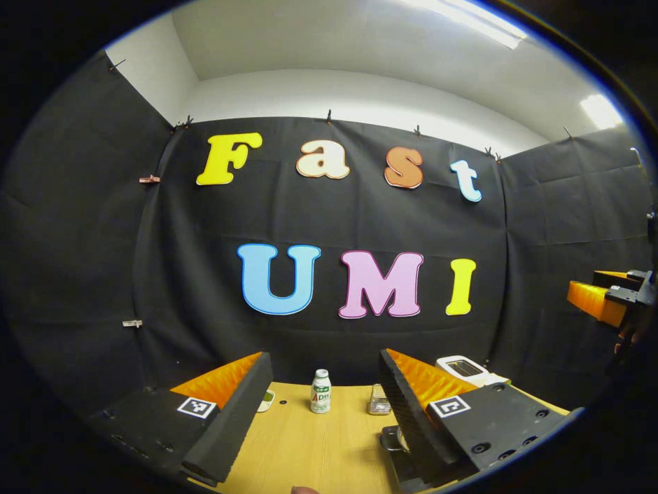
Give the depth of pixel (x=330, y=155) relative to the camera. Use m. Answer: 0.952
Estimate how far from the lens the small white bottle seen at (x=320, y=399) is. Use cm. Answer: 53.0
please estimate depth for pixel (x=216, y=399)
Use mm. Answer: 70
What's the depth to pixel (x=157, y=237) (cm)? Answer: 80.4
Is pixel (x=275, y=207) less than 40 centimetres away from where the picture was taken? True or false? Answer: false
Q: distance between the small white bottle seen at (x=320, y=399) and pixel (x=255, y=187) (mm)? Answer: 940
